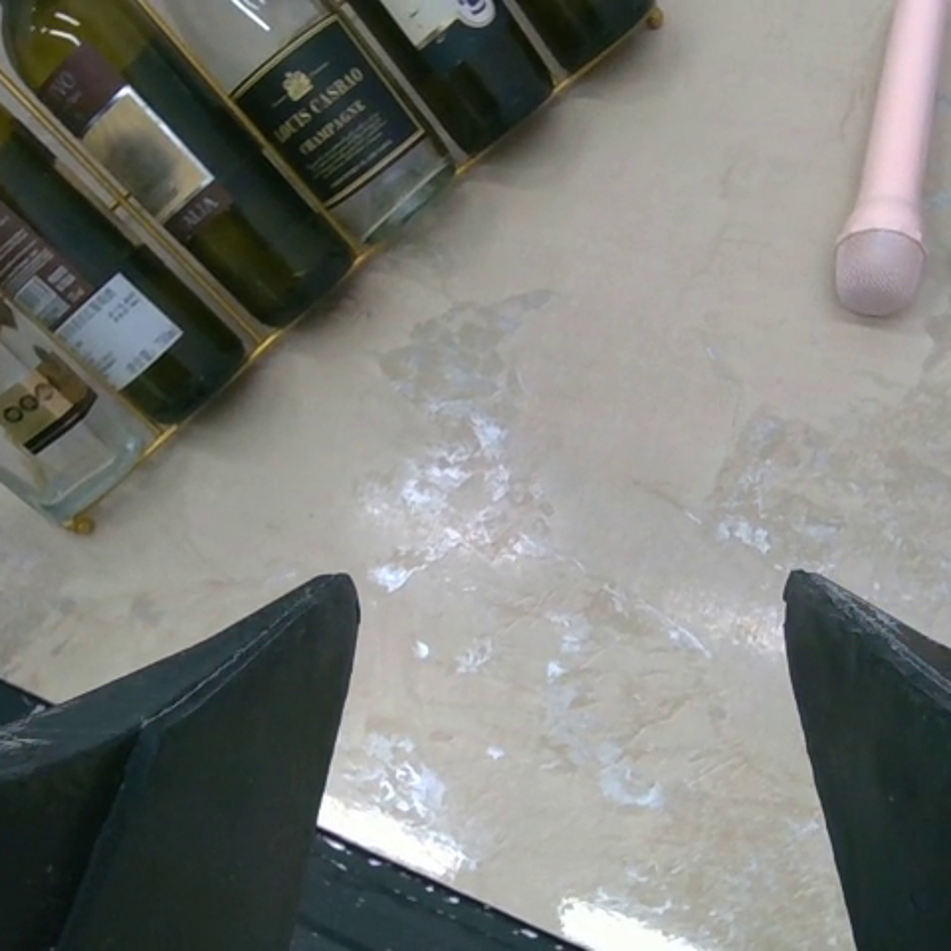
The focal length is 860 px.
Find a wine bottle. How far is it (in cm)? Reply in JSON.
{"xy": [92, 54], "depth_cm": 44.1}
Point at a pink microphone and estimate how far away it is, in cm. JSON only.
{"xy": [880, 246], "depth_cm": 45.1}
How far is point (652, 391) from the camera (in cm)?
50.3
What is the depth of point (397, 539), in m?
0.506
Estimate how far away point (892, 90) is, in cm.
49.6
